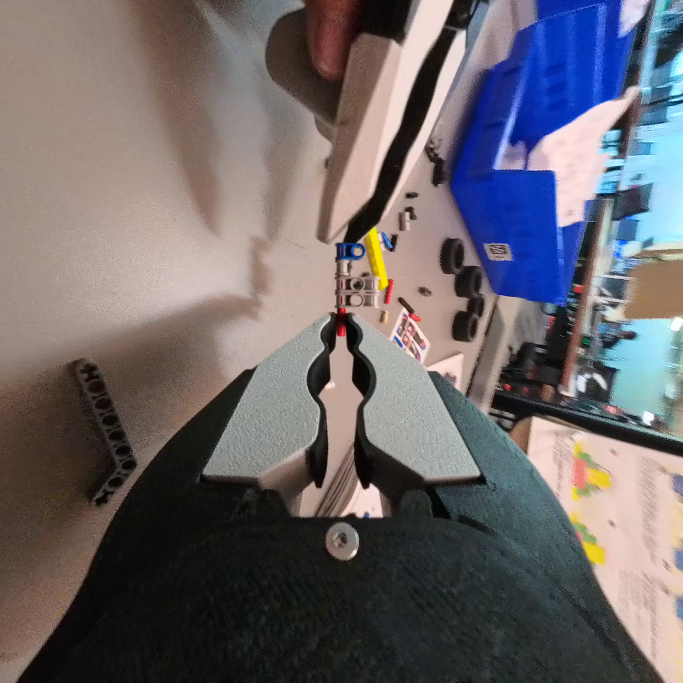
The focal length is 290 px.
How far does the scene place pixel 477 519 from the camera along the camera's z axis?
56 millimetres

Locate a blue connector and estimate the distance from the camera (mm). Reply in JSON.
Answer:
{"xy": [349, 251], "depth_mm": 144}

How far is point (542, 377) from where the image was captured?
1.77 meters

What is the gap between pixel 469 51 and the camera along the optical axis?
140 mm

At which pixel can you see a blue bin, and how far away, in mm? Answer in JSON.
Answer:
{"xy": [517, 207], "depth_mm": 313}

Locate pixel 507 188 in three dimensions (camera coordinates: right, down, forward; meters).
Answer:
(0.172, -0.159, 0.297)

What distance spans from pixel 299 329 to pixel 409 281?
151mm

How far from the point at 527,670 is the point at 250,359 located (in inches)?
6.51

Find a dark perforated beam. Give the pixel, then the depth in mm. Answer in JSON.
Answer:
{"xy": [114, 432], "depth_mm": 126}

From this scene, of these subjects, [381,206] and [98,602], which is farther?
[381,206]

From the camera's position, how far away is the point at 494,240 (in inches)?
15.17

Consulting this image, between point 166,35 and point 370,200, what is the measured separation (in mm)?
112

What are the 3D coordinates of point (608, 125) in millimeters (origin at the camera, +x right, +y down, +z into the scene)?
(367, -297, 394)

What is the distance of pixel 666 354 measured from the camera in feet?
14.84

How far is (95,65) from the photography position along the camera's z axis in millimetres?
110

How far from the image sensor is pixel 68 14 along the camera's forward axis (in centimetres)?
10.3

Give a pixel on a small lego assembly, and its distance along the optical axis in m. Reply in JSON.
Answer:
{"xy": [353, 281], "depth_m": 0.146}

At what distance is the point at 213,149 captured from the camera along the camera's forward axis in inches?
5.71

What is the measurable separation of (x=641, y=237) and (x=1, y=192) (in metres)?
7.12

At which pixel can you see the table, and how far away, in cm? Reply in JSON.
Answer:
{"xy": [129, 166], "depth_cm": 12.2}

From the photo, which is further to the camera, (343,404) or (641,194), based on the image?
(641,194)

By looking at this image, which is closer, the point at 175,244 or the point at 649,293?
the point at 175,244
